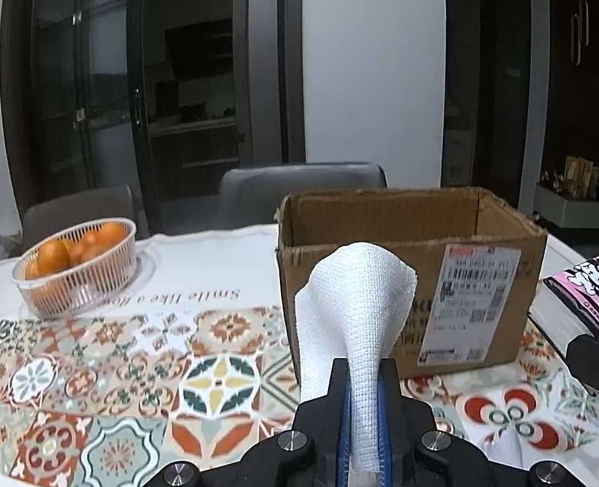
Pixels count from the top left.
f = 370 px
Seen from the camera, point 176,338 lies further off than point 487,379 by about 118 mm.
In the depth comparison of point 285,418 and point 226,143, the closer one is point 285,418.
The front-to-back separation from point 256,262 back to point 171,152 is 2753 mm.
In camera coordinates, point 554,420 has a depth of 251 mm.
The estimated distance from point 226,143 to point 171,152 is 555 mm.
